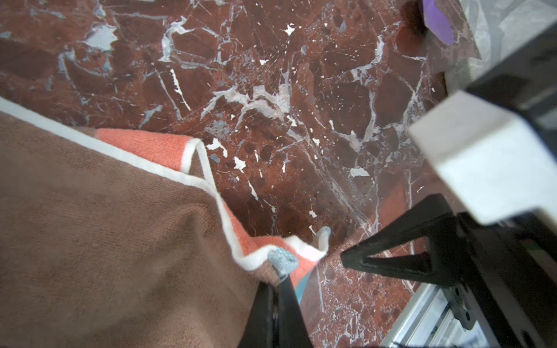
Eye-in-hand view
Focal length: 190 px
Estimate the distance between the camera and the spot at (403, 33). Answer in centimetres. 28.1 centimetres
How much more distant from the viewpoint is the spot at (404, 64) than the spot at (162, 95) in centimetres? 12.7 centimetres
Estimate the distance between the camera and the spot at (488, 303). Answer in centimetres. 11.2 centimetres
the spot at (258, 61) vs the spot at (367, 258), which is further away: the spot at (258, 61)
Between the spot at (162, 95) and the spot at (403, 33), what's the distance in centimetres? 32.8 centimetres
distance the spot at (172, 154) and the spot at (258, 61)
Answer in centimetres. 11.2 centimetres
